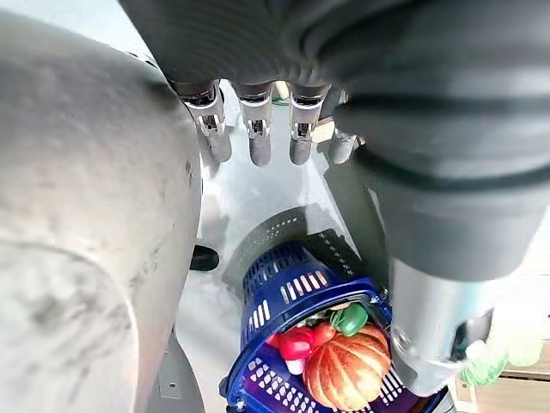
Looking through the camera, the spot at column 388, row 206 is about 0.07 m away.
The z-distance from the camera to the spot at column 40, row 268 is 0.06 m.
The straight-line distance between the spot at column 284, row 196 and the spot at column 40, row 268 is 0.58 m.
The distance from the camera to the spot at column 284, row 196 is 0.63 m.
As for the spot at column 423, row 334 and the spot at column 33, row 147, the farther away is the spot at column 423, row 334.
